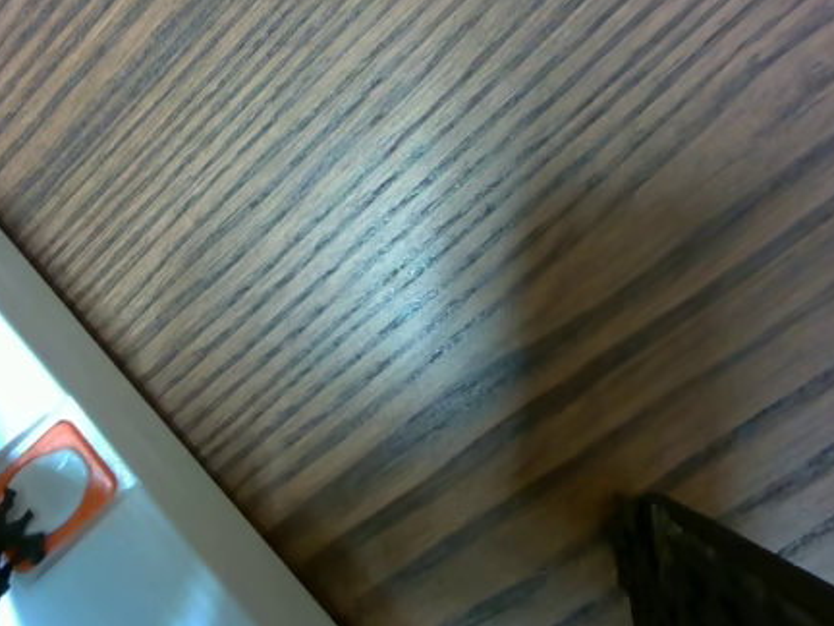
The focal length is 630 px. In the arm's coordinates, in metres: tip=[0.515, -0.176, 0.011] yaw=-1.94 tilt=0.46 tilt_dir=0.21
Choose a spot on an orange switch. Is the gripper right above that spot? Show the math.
Orange switch: at (58, 474)
Spot straight below the gripper: (352, 479)
Gap right in the image ≈ -0.045 m
Gap up in the image ≈ 0.003 m
Image right, in the arm's axes = (cos(yaw), sin(yaw)) = (cos(-1.94), sin(-1.94)) = (-0.361, -0.933)
Image up, in the arm's axes = (-sin(yaw), cos(yaw)) = (0.933, -0.361)
Move = gap right × image right + gap up × image up = -0.045 × (-0.361, -0.933) + 0.003 × (0.933, -0.361) = (0.019, 0.041) m
Target = tip + move = (0.515, -0.176) + (0.019, 0.041) = (0.534, -0.135) m
Length of the move = √(0.019² + 0.041²) = 0.045 m
Lined up (within 0.02 m)? 0.045 ≥ 0.02, so no
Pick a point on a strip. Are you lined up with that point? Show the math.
Strip: at (157, 509)
Spot straight below the gripper: (352, 479)
Gap right in the image ≈ -0.028 m
Gap up in the image ≈ -0.001 m
Image right, in the arm's axes = (cos(yaw), sin(yaw)) = (cos(-1.94), sin(-1.94)) = (-0.361, -0.933)
Image up, in the arm's axes = (-sin(yaw), cos(yaw)) = (0.933, -0.361)
Move = gap right × image right + gap up × image up = -0.028 × (-0.361, -0.933) + (-0.001) × (0.933, -0.361) = (0.009, 0.026) m
Target = tip + move = (0.515, -0.176) + (0.009, 0.026) = (0.524, -0.150) m
Length of the move = √(0.009² + 0.026²) = 0.028 m
Lined up (within 0.02 m)? 0.028 ≥ 0.02, so no
